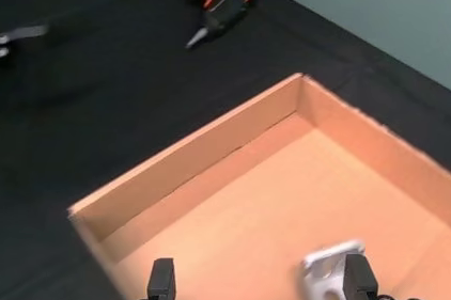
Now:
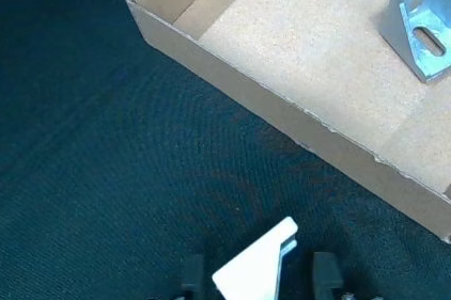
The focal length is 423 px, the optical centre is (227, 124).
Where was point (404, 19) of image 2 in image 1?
[310, 288]
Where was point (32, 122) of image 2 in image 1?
out of view
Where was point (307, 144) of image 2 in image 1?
out of view
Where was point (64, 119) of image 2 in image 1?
out of view
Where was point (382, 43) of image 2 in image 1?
[295, 297]
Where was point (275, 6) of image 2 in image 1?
[210, 235]
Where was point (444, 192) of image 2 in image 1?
out of view
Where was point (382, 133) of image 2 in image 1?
out of view
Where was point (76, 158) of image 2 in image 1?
out of view
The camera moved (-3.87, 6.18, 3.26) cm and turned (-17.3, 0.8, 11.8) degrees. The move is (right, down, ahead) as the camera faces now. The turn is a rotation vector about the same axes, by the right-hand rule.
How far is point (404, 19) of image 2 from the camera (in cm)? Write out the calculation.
In image 1: (310, 288)
Lens distortion: small
Without the rotation = (310, 288) rotated by (17.3, -0.8, -11.8) degrees = (316, 135)
Parallax in y = 135 - 19 = 116 px
Pixels from centre = 135 - 124 = 11 px
Depth = (focal length * move down - pixels from centre * move ahead) / parallax = (423 * 6.18 - 11 * 3.26) / 116 = (2614.14 - 35.86) / 116 = 2578.28 / 116 = 22.2 cm
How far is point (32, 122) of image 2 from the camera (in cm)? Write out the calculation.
In image 1: out of view, so can't triangulate
Depth by eye ~ 24.3 cm
